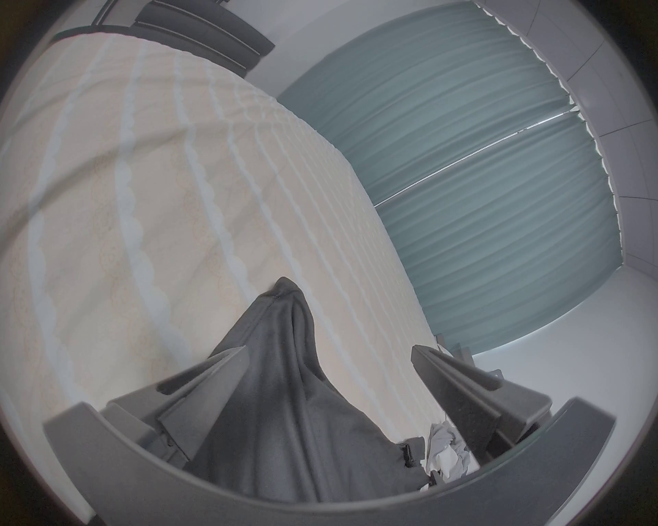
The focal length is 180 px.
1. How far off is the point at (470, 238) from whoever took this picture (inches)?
44.6 in or so.
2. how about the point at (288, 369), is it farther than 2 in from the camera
Yes
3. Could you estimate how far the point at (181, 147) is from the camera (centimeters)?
Maybe 13.0 cm.
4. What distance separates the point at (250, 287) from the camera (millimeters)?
The camera is 153 mm from the point at (250, 287).
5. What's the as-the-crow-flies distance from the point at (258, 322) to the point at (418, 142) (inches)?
roughly 62.2 in
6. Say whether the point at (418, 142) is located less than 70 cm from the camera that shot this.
No
